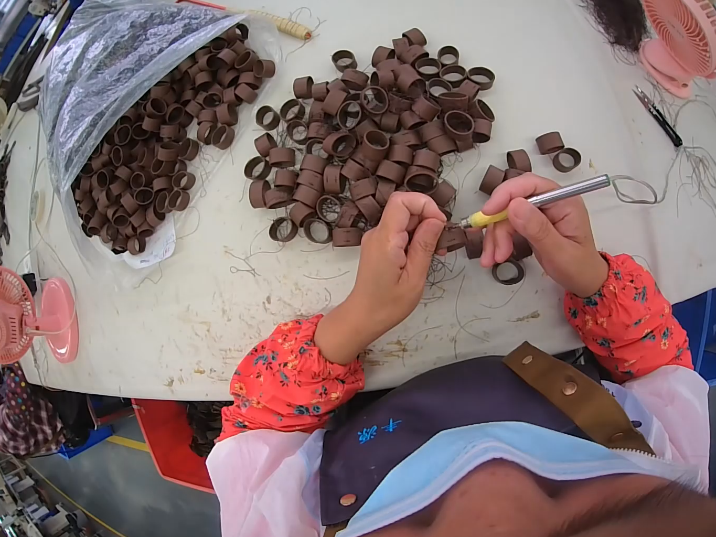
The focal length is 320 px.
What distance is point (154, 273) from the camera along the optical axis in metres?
0.410

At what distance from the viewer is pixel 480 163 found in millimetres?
319

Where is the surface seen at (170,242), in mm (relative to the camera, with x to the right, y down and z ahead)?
(-262, -38, 395)

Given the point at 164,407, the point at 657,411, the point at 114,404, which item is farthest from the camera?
the point at 114,404

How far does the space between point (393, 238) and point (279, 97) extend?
0.865ft

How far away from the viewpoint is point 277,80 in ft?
1.192

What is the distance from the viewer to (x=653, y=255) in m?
0.271

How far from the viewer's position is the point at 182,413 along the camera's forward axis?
3.391ft

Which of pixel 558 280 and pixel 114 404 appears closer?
pixel 558 280

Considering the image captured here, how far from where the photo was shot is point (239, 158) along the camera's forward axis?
15.12 inches

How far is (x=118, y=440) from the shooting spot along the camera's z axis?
1244mm

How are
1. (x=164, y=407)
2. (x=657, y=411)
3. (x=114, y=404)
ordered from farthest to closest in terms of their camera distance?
(x=114, y=404)
(x=164, y=407)
(x=657, y=411)

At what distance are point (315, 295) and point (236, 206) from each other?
0.156 m

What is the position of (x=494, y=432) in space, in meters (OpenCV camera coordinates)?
(0.045, 0.054, 0.089)

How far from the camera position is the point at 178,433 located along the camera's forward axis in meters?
0.974

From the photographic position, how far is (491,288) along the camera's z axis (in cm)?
32.5

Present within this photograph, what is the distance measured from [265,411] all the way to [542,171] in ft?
1.286

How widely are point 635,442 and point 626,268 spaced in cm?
16.8

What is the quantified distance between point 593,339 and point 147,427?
1.272 m

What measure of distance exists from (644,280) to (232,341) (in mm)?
475

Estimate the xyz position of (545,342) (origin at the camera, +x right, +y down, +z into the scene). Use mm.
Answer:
(213, 83, 314)

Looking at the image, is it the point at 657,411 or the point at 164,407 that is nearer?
the point at 657,411
